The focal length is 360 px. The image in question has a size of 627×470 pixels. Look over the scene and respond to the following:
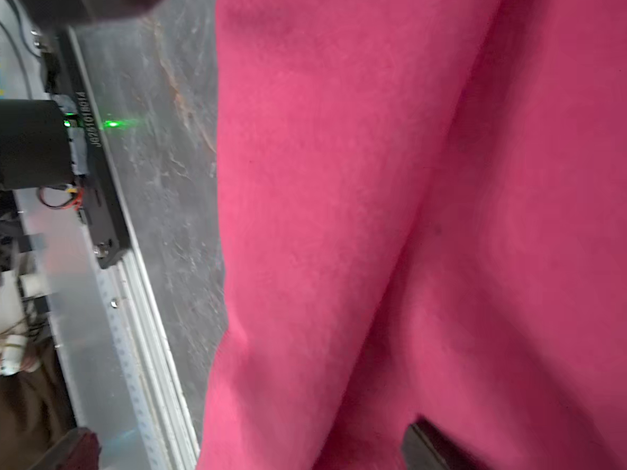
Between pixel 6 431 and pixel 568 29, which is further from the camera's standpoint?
pixel 6 431

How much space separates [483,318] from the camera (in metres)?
0.083

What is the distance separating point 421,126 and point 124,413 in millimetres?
388

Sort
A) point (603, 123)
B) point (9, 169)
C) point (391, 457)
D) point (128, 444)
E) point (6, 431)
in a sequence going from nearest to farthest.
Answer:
point (603, 123) < point (391, 457) < point (9, 169) < point (128, 444) < point (6, 431)

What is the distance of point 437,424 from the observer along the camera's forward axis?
8.9cm

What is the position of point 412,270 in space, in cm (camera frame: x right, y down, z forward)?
(2.3, 0.8, 9.1)

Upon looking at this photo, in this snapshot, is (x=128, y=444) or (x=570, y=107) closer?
(x=570, y=107)

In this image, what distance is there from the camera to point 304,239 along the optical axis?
0.086 meters

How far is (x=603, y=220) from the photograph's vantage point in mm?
72

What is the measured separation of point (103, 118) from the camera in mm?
236

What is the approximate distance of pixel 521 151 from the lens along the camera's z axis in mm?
77

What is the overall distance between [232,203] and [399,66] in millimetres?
50

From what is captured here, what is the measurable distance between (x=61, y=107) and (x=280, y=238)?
263 millimetres

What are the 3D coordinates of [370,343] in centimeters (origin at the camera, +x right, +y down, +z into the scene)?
(1.4, 2.7, 9.9)

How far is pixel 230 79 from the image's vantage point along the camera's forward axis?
3.61 inches

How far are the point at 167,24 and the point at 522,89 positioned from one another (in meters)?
0.154

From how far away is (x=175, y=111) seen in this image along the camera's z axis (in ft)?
0.563

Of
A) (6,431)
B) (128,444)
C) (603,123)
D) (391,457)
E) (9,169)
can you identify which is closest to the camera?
(603,123)

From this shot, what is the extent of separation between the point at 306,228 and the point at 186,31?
0.120 meters

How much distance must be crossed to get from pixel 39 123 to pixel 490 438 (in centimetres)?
29.9

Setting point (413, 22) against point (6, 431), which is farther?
point (6, 431)

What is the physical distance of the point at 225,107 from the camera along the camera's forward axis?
0.095 m

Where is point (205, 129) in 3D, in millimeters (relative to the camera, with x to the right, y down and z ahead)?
(-49, -44, 157)
